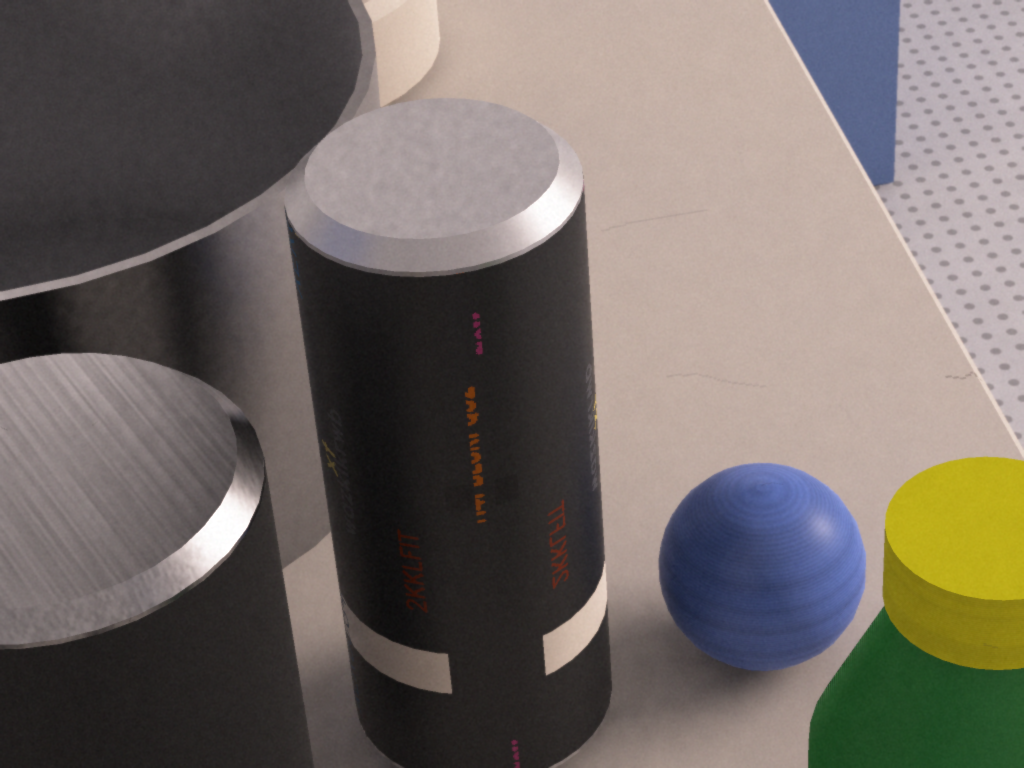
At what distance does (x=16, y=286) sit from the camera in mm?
651

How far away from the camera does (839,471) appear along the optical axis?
0.579 m

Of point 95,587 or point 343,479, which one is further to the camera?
point 343,479

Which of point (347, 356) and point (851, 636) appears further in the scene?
point (851, 636)

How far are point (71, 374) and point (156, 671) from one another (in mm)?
63

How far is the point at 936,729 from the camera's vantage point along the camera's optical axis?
35.4cm

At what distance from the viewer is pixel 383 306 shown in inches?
17.05

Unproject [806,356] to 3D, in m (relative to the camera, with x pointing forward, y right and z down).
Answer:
(0.614, 0.071, -0.007)

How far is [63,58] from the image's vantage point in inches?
25.40

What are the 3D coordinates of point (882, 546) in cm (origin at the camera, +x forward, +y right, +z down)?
(55.8, 8.2, 3.6)

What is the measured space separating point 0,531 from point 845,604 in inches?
7.14

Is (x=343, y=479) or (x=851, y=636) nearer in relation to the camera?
(x=343, y=479)

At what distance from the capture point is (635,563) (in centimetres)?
55.9

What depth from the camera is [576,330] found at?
45.3 centimetres

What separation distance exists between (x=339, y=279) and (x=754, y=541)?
11.5 cm

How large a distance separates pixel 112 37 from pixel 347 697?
199 millimetres

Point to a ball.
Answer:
(762, 566)

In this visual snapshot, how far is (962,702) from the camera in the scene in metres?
0.352
